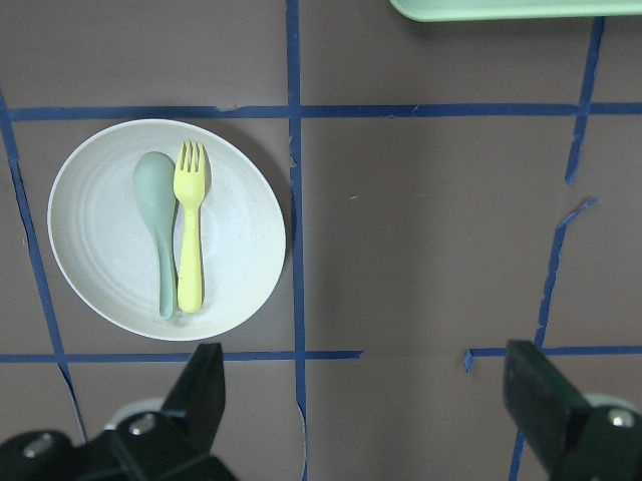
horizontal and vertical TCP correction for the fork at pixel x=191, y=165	left: 0.131 m, up: 0.050 m
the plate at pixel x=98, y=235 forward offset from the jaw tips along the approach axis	0.254 m
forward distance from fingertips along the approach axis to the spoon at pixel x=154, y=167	0.240 m
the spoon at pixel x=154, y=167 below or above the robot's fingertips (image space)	above
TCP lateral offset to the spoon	left: 0.161 m
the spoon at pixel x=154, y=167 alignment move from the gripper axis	left: 0.161 m, up: 0.049 m
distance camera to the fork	0.387 m
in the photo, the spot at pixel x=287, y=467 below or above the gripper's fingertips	below
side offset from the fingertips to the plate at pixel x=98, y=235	left: 0.221 m
